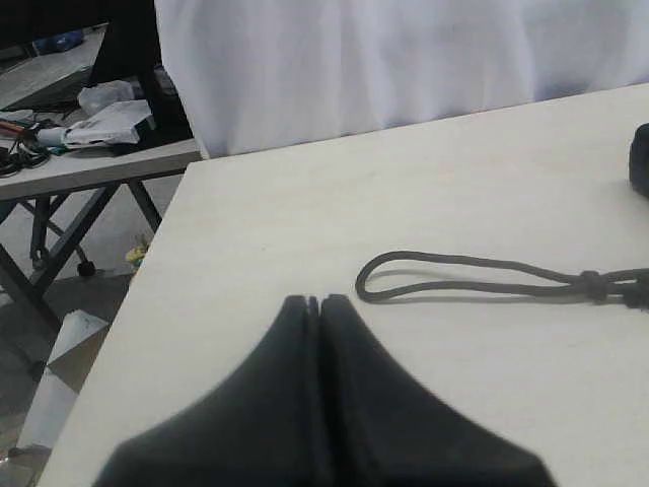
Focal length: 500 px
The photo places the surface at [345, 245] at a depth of 47.5 centimeters.
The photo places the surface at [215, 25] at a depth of 60.5 centimeters.
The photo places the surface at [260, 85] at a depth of 64.8 centimeters.
